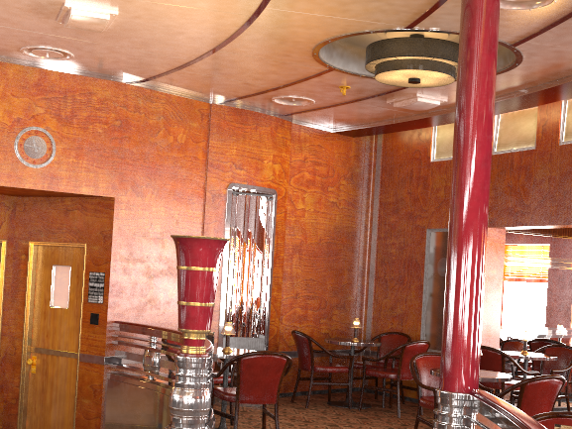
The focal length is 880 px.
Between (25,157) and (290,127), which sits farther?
(290,127)

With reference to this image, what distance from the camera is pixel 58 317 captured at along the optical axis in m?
8.78

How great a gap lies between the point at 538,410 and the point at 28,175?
4.83m

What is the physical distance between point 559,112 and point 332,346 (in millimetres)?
3874

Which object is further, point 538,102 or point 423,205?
point 423,205

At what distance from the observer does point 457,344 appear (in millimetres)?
4578

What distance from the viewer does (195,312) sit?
18.3 feet

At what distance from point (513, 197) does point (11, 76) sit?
16.8 feet

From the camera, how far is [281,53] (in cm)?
721

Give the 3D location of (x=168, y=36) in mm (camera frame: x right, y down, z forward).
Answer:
(-915, -1380, 6898)

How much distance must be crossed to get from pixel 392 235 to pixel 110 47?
4.72 m

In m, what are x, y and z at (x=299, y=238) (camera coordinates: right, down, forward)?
(0.16, 0.28, 10.24)

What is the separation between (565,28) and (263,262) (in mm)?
4669

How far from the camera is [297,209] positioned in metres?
10.2

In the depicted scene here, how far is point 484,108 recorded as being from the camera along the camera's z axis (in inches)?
183

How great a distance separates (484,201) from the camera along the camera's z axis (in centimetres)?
464

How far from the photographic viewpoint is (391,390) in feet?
30.0

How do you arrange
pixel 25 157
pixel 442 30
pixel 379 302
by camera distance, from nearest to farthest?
pixel 442 30, pixel 25 157, pixel 379 302

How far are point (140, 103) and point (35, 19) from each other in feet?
6.81

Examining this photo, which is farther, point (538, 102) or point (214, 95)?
point (214, 95)

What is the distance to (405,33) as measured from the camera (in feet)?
23.2

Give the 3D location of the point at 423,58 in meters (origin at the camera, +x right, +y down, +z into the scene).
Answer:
(1.05, -1.18, 6.78)

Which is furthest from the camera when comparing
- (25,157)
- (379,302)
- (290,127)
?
(379,302)
